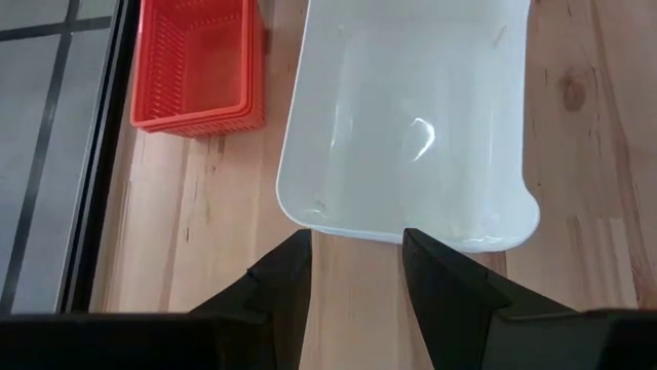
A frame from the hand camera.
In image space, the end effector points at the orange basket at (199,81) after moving up.
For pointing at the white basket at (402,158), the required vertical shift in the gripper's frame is down.
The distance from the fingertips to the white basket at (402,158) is 215 millimeters.
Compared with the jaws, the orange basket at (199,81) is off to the left.
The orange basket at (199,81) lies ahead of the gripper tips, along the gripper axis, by 293 millimeters.
